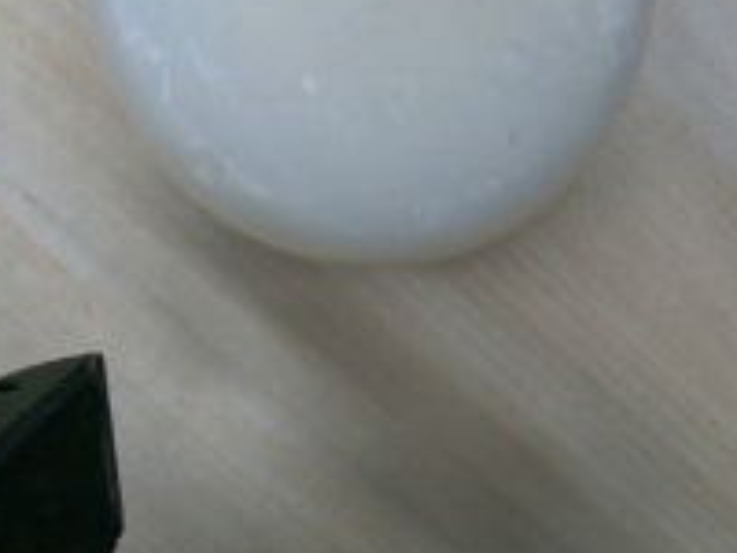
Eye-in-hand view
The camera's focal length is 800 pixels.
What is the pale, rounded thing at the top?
It is a smooth, whitish object with a curved edge, but exactly what it is isn't clear.
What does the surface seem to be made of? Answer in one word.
Wood
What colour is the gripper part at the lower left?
It is black.
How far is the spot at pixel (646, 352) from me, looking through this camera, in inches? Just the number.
5.3
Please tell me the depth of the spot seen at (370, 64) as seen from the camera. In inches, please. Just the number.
3.5
